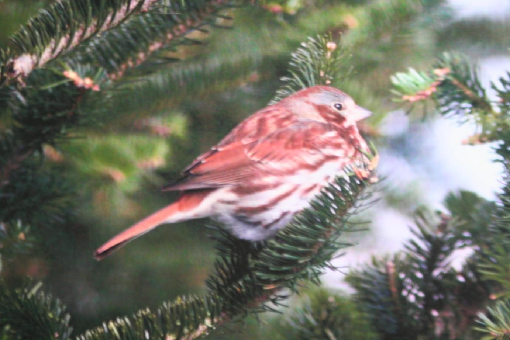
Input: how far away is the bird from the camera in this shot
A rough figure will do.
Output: Somewhere near 20 inches.
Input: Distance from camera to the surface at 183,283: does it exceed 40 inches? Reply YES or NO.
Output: NO
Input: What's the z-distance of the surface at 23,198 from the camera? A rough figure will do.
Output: 20 inches, roughly.
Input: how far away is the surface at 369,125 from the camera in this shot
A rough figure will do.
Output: Approximately 23 inches.
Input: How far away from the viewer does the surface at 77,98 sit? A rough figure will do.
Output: That's 18 inches.
